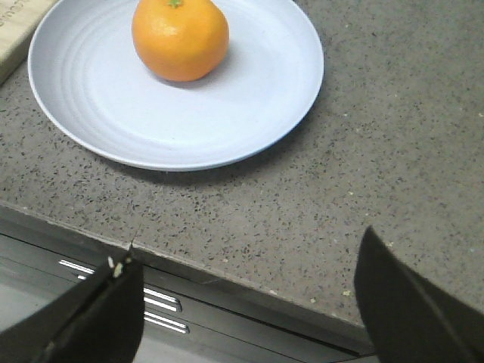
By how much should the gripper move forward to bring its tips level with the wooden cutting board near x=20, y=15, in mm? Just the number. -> 249
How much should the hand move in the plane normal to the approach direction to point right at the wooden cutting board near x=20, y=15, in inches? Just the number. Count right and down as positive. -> [-7.6, -3.3]
